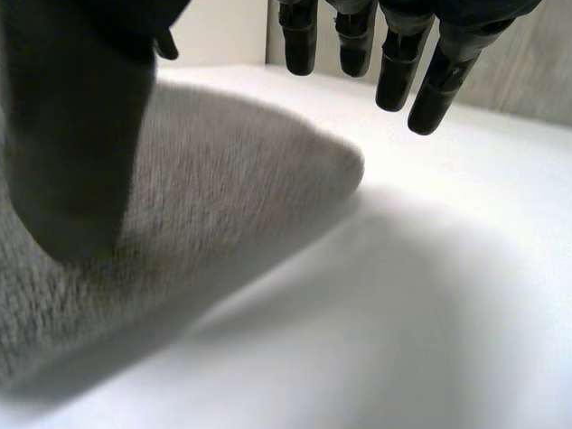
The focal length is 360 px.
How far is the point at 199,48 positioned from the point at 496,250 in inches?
29.42

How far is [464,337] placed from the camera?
161 millimetres

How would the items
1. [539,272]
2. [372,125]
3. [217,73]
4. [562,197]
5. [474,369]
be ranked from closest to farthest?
[474,369] → [539,272] → [562,197] → [372,125] → [217,73]

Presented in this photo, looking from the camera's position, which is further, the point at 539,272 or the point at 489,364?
the point at 539,272

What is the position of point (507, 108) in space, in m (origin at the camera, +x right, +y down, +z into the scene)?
(0.353, -0.169, 0.565)

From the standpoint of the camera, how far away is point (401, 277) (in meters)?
0.19

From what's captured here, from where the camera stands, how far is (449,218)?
25.4 centimetres

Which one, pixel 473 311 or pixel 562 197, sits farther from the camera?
pixel 562 197

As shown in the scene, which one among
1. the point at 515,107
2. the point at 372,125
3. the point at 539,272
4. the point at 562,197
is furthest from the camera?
the point at 515,107

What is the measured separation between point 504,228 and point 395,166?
0.11 m

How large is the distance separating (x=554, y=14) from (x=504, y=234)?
0.45 metres

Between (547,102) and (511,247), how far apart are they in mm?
429

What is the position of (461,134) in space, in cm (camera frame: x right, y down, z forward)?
(22.1, -10.2, 44.8)

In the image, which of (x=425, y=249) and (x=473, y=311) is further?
(x=425, y=249)

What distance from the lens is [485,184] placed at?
314mm

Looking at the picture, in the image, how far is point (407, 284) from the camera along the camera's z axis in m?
0.19

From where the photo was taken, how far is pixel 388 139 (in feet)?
1.31

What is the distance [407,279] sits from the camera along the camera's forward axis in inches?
7.58

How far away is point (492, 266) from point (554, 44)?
477 mm

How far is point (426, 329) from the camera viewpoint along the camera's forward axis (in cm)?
16.4

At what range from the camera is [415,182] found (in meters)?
0.30

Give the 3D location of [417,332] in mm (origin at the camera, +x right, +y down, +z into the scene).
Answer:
(60, 54, 162)

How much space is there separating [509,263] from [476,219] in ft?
0.17
